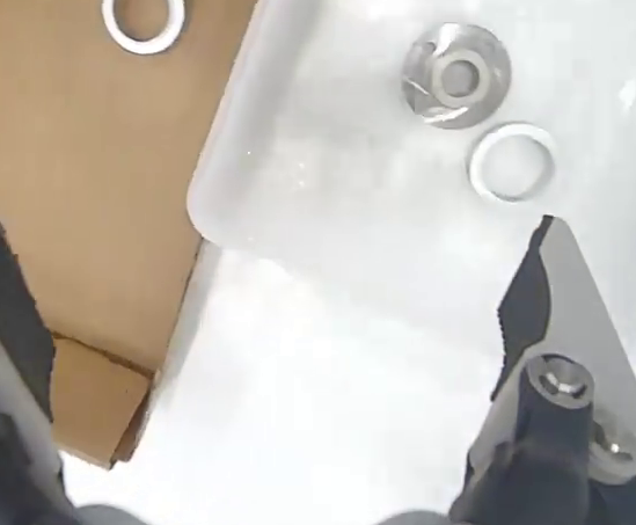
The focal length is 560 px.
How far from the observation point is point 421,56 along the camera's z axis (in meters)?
0.292

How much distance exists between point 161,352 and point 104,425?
0.059 meters

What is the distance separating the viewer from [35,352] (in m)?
0.096

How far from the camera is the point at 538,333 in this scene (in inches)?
4.03

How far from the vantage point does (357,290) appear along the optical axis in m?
0.249

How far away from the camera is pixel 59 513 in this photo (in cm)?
6.4

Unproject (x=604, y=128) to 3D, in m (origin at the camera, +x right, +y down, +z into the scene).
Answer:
(0.153, -0.072, 0.306)

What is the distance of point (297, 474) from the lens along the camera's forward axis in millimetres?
406

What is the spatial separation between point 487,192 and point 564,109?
2.38 inches

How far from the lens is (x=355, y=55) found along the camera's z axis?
0.301 metres

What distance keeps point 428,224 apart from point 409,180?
0.029 metres

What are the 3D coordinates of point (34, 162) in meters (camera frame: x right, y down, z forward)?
(-0.185, -0.064, 0.340)

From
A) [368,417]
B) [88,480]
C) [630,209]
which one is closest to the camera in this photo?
[630,209]

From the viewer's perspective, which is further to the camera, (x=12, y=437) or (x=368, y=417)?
(x=368, y=417)

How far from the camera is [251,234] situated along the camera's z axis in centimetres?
24.8

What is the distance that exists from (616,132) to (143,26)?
269 millimetres

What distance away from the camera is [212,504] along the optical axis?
421 millimetres

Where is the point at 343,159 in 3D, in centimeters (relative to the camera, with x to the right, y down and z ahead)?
(1.5, -6.0, 32.3)

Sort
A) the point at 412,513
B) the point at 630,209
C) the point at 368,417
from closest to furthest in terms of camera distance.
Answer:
1. the point at 412,513
2. the point at 630,209
3. the point at 368,417

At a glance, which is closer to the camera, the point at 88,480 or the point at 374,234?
the point at 374,234

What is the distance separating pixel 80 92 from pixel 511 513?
32.8 cm

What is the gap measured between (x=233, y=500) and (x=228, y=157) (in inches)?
11.08

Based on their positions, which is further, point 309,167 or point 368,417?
point 368,417
